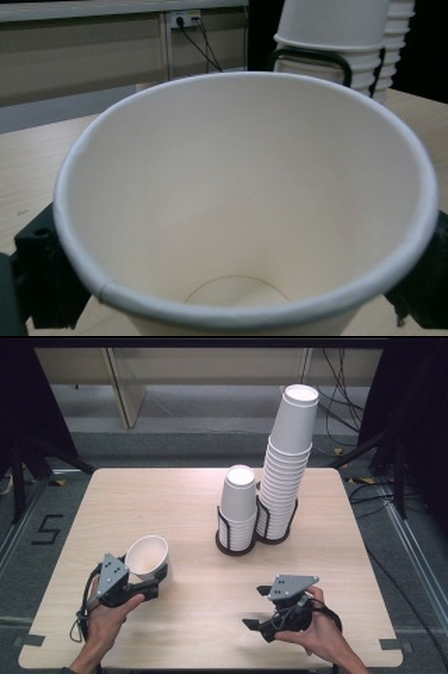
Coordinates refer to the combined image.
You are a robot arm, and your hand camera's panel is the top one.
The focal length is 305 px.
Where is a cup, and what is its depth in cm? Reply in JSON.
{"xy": [243, 204], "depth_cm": 15.0}
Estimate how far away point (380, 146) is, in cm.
8.3
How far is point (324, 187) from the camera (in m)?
0.110
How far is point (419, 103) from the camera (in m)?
0.482
